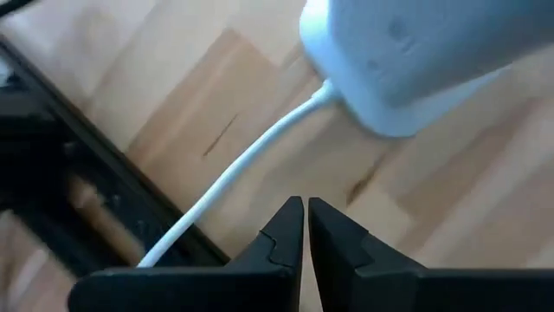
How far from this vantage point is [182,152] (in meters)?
0.19

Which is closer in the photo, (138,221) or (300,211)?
(300,211)

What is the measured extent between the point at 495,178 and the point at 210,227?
0.17m

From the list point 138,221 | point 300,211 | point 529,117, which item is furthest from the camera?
point 138,221

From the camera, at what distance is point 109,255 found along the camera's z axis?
0.636ft

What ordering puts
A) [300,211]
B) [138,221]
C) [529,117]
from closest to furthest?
[300,211]
[529,117]
[138,221]

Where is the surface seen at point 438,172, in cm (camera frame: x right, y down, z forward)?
(9.1, 0.8, 15.8)

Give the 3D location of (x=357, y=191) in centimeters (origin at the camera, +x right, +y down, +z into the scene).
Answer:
(4.7, 2.0, 16.8)

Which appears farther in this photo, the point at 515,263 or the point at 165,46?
the point at 165,46

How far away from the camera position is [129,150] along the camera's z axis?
0.648ft

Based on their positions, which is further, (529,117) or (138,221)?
(138,221)

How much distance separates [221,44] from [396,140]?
12.4 centimetres

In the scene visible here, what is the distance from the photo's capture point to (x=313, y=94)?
0.552ft

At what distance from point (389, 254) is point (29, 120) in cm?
16.6

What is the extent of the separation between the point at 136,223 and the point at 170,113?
0.07 meters

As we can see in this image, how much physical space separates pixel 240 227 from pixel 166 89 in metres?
0.10

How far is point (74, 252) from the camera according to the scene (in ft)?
0.63

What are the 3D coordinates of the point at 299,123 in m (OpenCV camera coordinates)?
(0.012, -0.021, 0.172)

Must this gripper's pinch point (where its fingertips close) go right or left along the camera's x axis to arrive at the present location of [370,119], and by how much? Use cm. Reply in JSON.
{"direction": "right", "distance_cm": 4.2}

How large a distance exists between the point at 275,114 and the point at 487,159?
4.81 inches

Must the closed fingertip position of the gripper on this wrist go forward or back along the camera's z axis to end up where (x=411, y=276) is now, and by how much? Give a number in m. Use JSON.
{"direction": "back", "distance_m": 0.071}

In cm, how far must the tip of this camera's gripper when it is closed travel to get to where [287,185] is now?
6.7

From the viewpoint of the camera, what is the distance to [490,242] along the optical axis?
0.510 ft

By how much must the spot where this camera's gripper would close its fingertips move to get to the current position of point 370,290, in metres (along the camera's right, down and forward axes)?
(0.007, 0.005, -0.058)

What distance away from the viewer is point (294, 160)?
17.4 centimetres

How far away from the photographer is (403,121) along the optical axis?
15.7cm

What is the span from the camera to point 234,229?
18.5 centimetres
